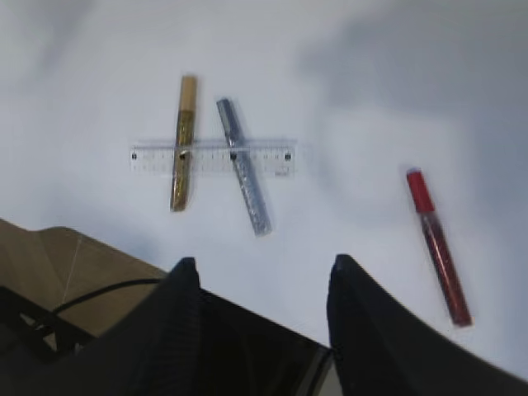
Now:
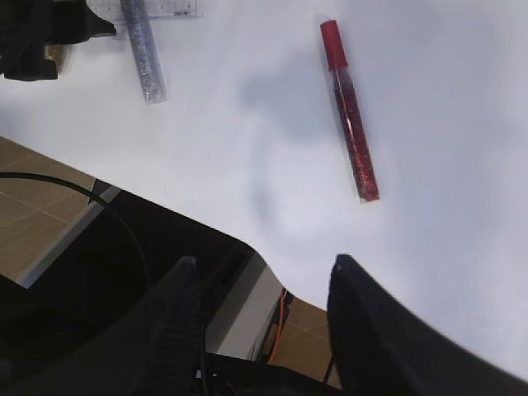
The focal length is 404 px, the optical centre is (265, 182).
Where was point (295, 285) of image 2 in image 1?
out of view
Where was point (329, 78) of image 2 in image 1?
[417, 217]
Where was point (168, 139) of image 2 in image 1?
[274, 265]
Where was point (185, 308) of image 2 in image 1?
on the gripper
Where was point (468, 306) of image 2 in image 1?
out of view
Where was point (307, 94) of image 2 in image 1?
[397, 230]
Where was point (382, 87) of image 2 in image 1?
[468, 225]
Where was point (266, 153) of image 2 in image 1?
hidden
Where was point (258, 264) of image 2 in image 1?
hidden
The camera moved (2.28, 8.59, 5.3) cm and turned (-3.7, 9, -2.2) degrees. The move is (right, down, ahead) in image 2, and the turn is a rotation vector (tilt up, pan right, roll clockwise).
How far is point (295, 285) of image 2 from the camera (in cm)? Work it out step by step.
Same point in image 1: out of view, so can't triangulate
Estimated depth: about 31.7 cm
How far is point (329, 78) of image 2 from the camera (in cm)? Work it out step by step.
Same point in image 1: (417, 217)
Lens distortion: small
Corrected for the turn = (417, 217) rotated by (3.7, -9, 2.2) degrees = (347, 194)
Disparity in y = 194 - 78 = 116 px
Pixels from centre = 194 - 182 = 12 px
Depth = (focal length * move down - pixels from centre * move ahead) / disparity = (404 * 8.59 - 12 * 5.3) / 116 = (3470.36 - 63.6) / 116 = 3406.76 / 116 = 29.4 cm
